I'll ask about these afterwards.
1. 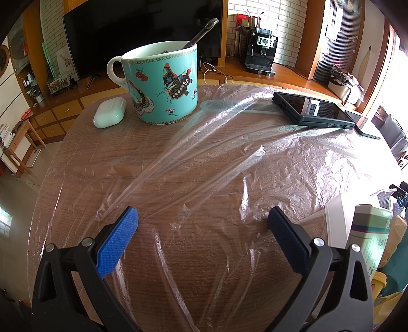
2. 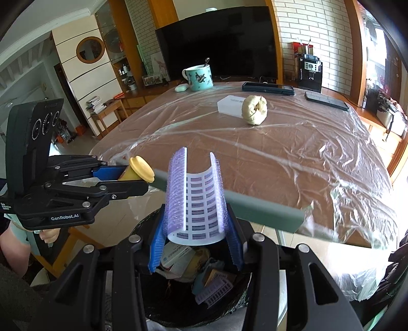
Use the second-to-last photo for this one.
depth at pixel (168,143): 6.0 in
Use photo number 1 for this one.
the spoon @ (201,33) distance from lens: 4.3 in
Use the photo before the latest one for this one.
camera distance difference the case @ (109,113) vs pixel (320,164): 1.0 in
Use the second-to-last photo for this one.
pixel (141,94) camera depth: 5.5 in
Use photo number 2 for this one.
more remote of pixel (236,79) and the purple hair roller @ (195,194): pixel (236,79)
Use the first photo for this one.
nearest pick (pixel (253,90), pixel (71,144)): pixel (71,144)
